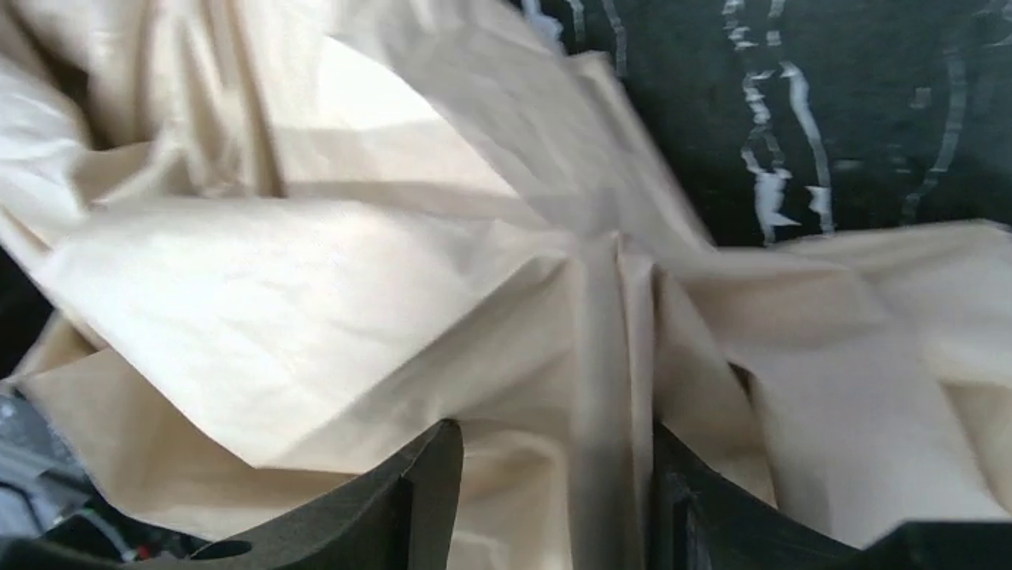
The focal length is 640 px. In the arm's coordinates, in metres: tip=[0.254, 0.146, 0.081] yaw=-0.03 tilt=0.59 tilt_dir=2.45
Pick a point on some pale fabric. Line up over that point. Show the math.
Pale fabric: pixel (350, 227)
Going straight down, the gripper lands at: (544, 433)
Gap right in the picture ≈ -0.048 m
Gap up in the picture ≈ 0.043 m
Picture right, in the arm's axes = (cos(yaw), sin(yaw)) = (cos(-0.03), sin(-0.03)) = (1.000, -0.030)
Picture up, in the arm's axes = (-sin(yaw), cos(yaw)) = (0.030, 1.000)
Move = gap right × picture right + gap up × picture up = -0.048 × (1.000, -0.030) + 0.043 × (0.030, 1.000) = (-0.047, 0.044) m
Target = tip + move = (0.254, 0.146) + (-0.047, 0.044) = (0.207, 0.190) m
Length of the move = √((-0.047)² + 0.044²) = 0.064 m
Lined up before the move (within 0.02 m)? 0.064 ≥ 0.02, so no
